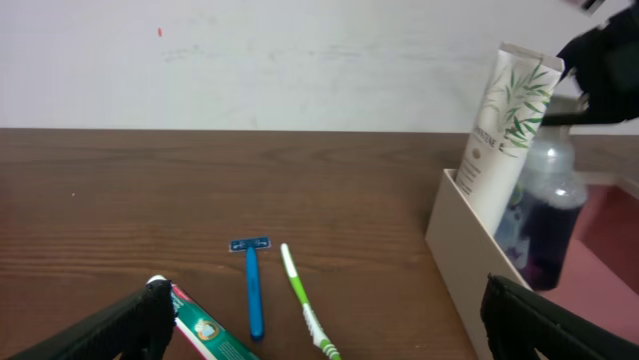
Prompt: Does the box near (595, 291) appear on the left or right relative to the tool tip?
[A] right [B] left
Response: A

Prompt: How far away along the pointing direction is the toothbrush near (320, 339) from the gripper fingertips?
[A] 10.0 centimetres [B] 20.8 centimetres
Response: A

Prompt: By how much should the gripper move forward to bring its tips level with the box near (595, 291)?
[A] 16.5 centimetres [B] 26.0 centimetres [C] 40.9 centimetres
Response: A

Prompt: How much should the hand move up or down, in its own frame, to line up with the toothbrush near (320, 339)?
[A] 14.8 centimetres down [B] 14.8 centimetres up
Response: A

